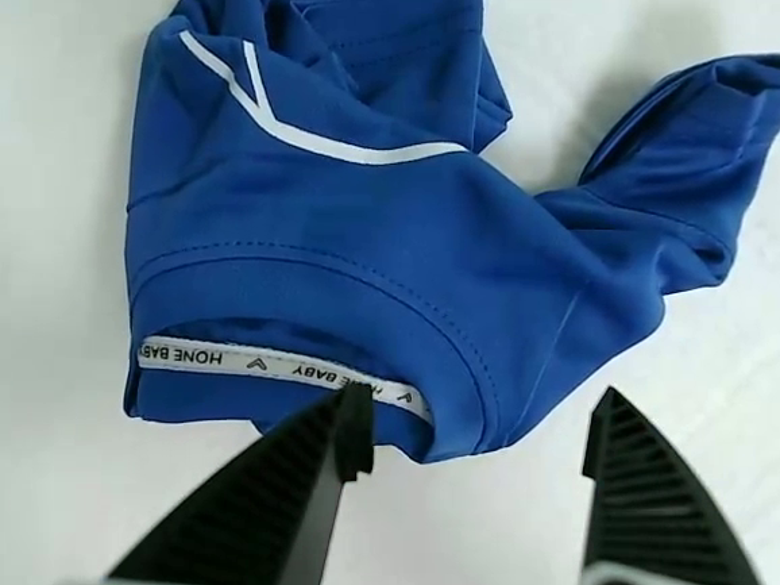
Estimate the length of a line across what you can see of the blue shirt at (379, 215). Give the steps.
Physical span: about 17.9 cm
Edges: (130, 177), (728, 270)
Span in pixels = sqrt((728 - 130)^2 + (270 - 177)^2) = 605 px
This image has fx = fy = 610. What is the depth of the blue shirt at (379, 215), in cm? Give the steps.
Depth = focal length * physical span / span in pixels = 610 * 17.9 / 605 = 18.0 cm
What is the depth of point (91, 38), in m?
0.208
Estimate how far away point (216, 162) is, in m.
0.174
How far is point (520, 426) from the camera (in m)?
0.194
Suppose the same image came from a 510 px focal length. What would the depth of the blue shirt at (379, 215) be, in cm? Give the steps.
Depth = focal length * physical span / span in pixels = 510 * 17.9 / 605 = 15.1 cm
